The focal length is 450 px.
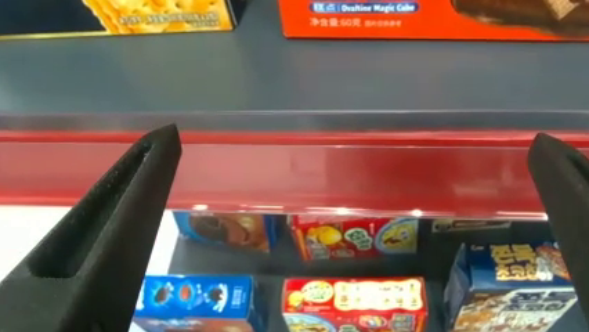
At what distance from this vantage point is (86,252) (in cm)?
9.0

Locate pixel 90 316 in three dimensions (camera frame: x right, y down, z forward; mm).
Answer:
(-36, 27, 81)

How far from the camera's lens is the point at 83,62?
235 millimetres

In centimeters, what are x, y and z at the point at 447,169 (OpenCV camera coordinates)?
(6.6, 0.2, 19.4)

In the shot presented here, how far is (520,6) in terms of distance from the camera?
0.204 metres

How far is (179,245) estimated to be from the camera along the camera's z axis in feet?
1.996

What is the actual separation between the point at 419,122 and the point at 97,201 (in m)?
0.141

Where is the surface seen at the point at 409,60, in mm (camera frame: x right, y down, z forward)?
(56, -51, 217)

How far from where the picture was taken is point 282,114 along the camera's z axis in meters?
0.203

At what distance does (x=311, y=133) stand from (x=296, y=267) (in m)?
0.394

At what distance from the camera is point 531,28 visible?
0.211m

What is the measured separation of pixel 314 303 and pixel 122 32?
0.331 meters

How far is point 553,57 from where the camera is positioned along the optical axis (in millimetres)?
210

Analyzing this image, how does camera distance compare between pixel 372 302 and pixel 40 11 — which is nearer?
pixel 40 11

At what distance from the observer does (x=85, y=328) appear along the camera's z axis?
8.0cm

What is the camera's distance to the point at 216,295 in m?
0.474

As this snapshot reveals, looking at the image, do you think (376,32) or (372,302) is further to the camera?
(372,302)

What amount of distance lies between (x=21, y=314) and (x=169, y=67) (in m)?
0.169

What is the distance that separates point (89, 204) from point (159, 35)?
16.5cm

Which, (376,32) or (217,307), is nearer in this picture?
(376,32)

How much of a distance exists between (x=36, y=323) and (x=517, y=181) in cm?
18.4
